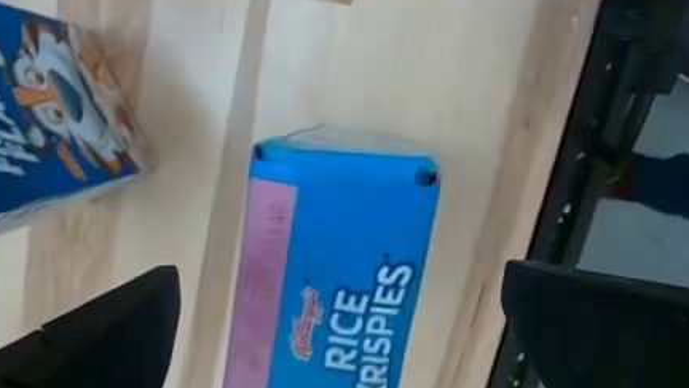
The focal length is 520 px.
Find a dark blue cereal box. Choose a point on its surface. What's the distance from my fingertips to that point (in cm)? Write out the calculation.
Where the fingertips would meet: at (339, 288), depth ≈ 11.0 cm
Dark blue cereal box: at (342, 184), depth ≈ 10.8 cm
Forward = object depth − fingertip depth = 10.8 − 11.0 = -0.2 cm
Right of the fingertips ≈ 0.1 cm
Down from the fingertips ≈ -2.2 cm
Distance = √(forward² + right² + down²) = √((-0.2)² + 0.1² + (-2.2)²) = 2.2 cm
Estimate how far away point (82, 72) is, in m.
0.210
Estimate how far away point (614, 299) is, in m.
0.076
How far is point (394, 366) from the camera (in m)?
0.113
